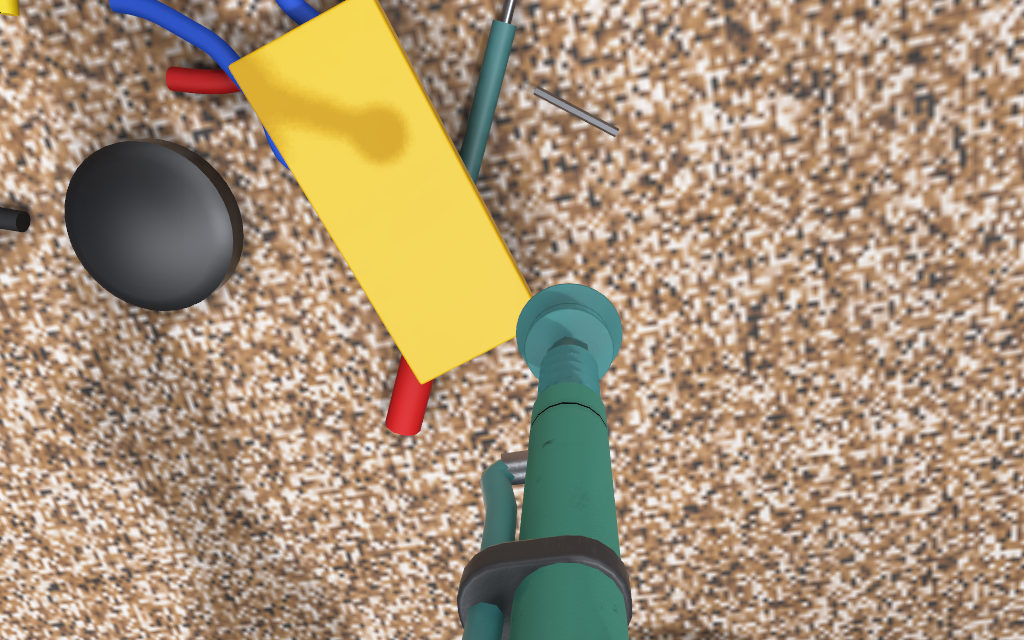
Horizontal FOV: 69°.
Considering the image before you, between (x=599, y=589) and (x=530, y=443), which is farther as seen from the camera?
(x=530, y=443)

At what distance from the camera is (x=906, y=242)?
0.512 m

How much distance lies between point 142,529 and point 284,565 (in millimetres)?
127

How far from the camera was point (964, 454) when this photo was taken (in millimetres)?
562

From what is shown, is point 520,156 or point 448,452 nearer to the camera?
point 520,156

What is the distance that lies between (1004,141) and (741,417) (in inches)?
9.99

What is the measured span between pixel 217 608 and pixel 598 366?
59.1 cm

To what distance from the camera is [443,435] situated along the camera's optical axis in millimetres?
591

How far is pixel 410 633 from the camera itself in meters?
0.662

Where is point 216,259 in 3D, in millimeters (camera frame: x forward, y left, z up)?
(530, 211, 43)

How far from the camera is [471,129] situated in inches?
19.38

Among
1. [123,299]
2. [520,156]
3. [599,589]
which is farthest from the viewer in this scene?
[123,299]

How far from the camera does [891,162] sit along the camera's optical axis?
49.5 cm

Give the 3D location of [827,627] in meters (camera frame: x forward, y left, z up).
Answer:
(0.625, -0.265, -0.259)

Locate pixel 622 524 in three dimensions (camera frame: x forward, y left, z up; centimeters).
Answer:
(60.6, -9.0, -16.7)

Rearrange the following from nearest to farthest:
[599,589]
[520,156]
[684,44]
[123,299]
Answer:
[599,589], [684,44], [520,156], [123,299]

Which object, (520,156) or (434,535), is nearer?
(520,156)

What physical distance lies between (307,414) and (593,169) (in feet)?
0.969

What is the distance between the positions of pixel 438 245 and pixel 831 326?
11.49 inches

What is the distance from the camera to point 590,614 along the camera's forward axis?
0.105 m

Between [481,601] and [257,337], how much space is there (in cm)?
49.6

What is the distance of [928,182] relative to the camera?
19.57 inches

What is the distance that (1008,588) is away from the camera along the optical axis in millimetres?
599
